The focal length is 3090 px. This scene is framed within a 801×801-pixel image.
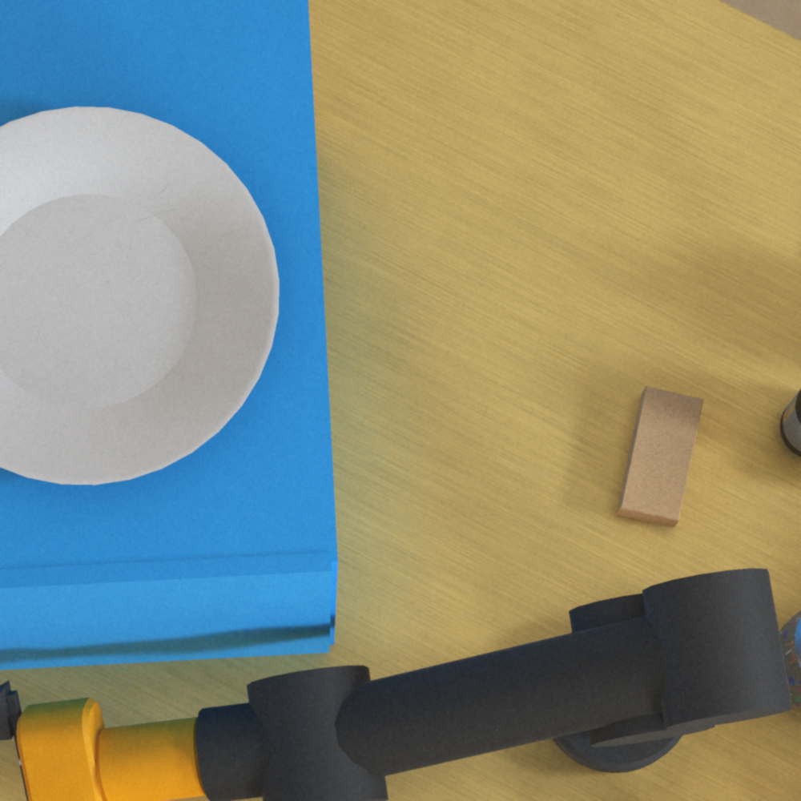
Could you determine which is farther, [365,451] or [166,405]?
[365,451]

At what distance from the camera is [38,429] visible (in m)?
1.67

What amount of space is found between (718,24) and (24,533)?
0.72m

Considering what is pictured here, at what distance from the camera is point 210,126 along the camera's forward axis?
171.9cm

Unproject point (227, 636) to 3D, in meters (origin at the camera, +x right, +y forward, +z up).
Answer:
(-0.109, 1.935, -0.148)

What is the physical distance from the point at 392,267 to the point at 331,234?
0.05m

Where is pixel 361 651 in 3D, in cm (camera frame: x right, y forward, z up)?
(-2.6, 205.6, -16.7)

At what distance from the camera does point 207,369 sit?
1.68 metres

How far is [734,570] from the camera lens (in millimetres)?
1804

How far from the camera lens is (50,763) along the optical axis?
1908 millimetres

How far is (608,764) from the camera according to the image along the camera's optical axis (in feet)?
6.60

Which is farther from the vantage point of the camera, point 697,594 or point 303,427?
point 697,594

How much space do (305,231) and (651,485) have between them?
1.427ft

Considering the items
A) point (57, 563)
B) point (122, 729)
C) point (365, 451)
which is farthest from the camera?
point (365, 451)

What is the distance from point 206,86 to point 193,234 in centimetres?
8.8

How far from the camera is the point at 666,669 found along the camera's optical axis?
1.81m

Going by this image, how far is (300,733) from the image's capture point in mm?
1877

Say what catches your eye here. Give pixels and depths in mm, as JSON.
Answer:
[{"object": "box", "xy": [660, 456], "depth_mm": 2056}]
